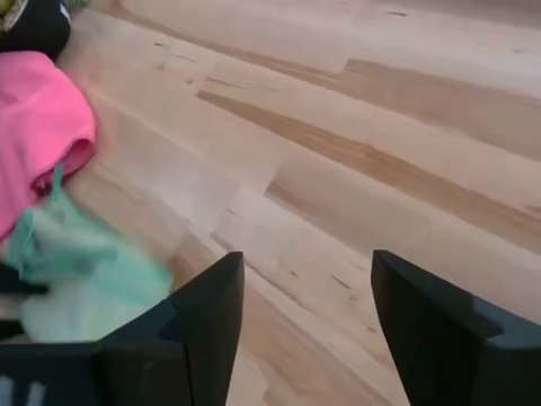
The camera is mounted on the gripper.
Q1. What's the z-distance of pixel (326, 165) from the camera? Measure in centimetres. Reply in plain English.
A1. Pixel (326, 165) sits about 24.5 cm away.

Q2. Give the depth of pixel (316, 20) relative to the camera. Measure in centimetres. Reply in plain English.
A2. About 28.3 cm.

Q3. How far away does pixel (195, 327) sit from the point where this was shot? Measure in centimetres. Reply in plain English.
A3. Somewhere near 6.3 cm.

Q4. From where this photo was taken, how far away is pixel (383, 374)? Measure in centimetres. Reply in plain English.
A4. I'd estimate 19.5 cm.

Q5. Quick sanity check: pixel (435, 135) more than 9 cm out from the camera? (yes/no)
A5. Yes.

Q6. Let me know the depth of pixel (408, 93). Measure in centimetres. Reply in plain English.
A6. About 23.2 cm from the camera.

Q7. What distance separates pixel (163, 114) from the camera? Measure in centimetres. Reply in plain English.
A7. Around 33.5 cm.

